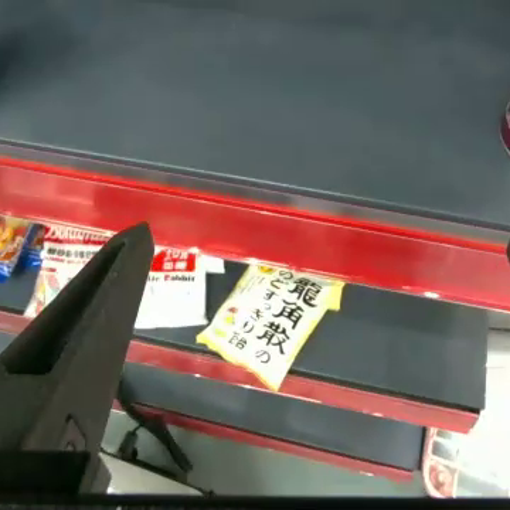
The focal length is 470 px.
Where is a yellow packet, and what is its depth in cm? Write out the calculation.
Pixel: (272, 319)
Opposite edges: (235, 286), (307, 339)
Apparent size = √((307 − 235)² + (339 − 286)²) = 89 px
Physical size ≈ 12.4 cm
Depth = focal length × physical size / apparent size = 470 × 12.4 / 89 = 65.5 cm
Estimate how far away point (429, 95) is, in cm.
26.2
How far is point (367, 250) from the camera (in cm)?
23.5
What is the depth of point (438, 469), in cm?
93.4
